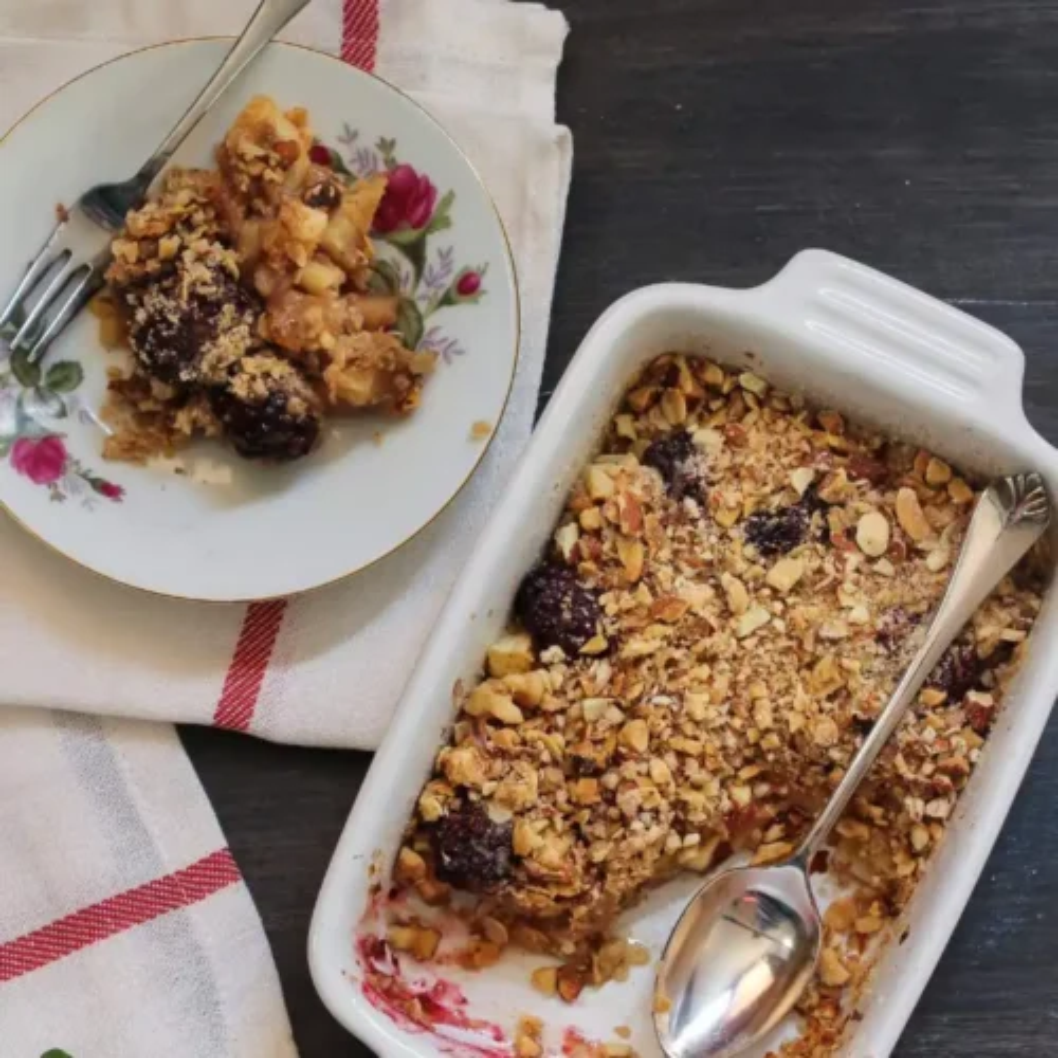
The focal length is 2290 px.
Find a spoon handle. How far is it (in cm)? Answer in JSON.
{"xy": [957, 606], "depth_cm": 67.8}
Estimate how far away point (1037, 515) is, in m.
0.67
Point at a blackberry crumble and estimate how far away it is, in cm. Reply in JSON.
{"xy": [252, 301], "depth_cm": 71.6}
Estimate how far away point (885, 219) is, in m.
0.76
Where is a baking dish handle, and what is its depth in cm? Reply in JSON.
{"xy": [898, 335], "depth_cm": 68.0}
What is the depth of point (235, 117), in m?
0.74
